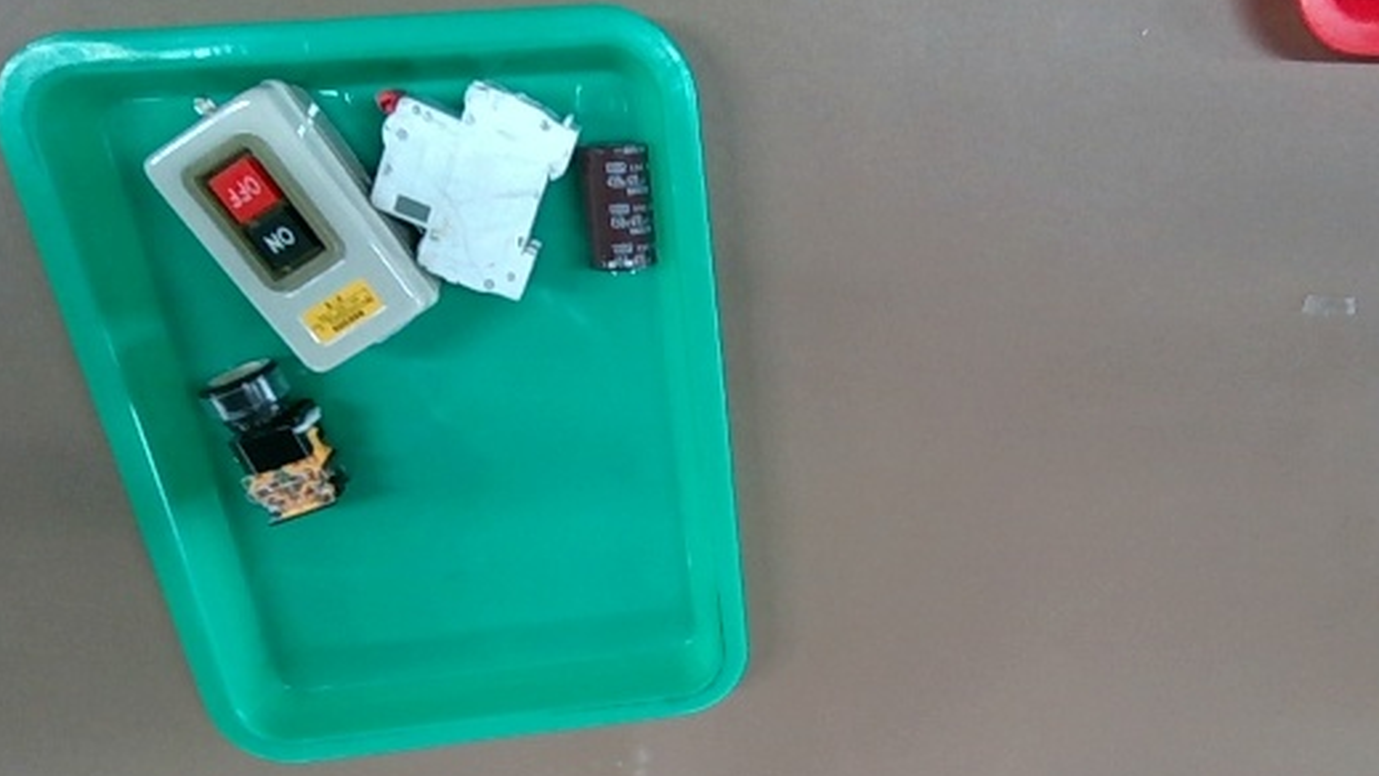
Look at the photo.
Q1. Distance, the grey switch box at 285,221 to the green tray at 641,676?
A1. 270 millimetres

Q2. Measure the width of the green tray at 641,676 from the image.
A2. 263 millimetres

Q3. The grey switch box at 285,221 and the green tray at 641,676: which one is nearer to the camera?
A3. the grey switch box

